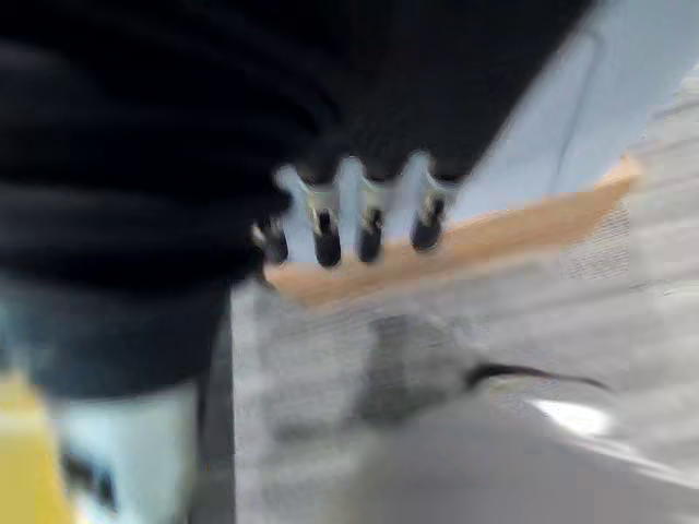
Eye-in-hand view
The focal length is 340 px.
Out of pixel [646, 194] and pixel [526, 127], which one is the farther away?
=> pixel [646, 194]
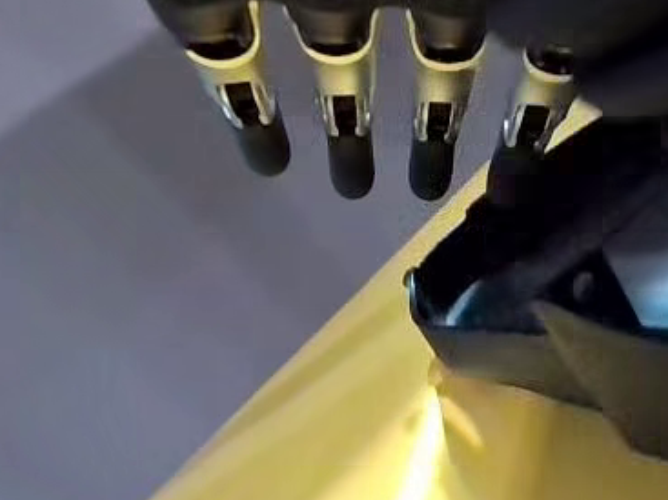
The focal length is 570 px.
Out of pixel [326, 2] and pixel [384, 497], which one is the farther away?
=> pixel [384, 497]
